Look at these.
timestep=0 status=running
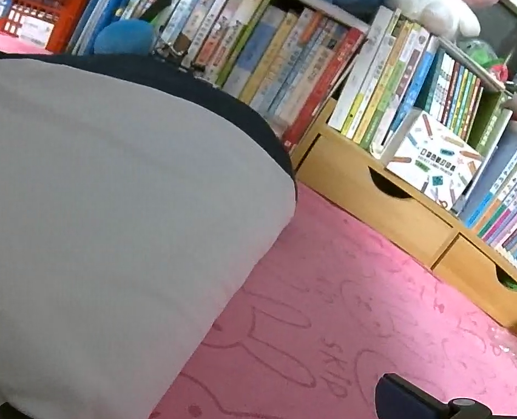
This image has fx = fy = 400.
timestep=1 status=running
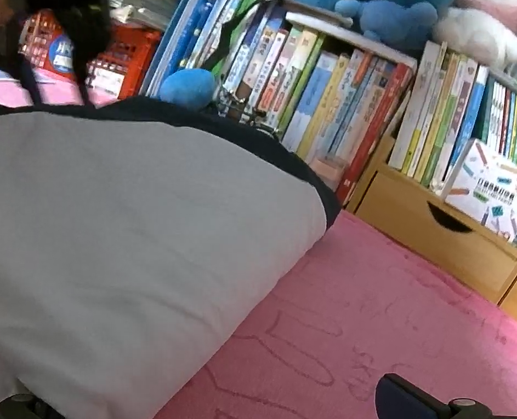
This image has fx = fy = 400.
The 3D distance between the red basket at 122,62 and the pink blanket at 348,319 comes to 518 millimetres.
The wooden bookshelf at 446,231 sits 491 millimetres from the camera.
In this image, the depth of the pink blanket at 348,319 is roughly 279 millimetres.
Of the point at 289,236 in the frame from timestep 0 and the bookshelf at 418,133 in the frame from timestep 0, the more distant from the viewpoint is the bookshelf at 418,133 in the frame from timestep 0.
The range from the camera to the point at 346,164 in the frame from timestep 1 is 544 millimetres.
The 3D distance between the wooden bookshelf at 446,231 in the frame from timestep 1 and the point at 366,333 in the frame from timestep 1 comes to 283 millimetres.
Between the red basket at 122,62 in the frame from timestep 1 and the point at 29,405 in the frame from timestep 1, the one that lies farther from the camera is the red basket at 122,62 in the frame from timestep 1.
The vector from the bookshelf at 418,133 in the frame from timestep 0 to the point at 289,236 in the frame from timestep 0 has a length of 248 millimetres.
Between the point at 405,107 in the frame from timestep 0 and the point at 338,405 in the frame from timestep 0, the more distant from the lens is the point at 405,107 in the frame from timestep 0.
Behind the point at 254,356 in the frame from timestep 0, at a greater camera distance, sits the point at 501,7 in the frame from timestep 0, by 391 millimetres.
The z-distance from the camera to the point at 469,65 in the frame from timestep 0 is 523 millimetres.
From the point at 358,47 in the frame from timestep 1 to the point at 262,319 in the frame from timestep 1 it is 443 millimetres.
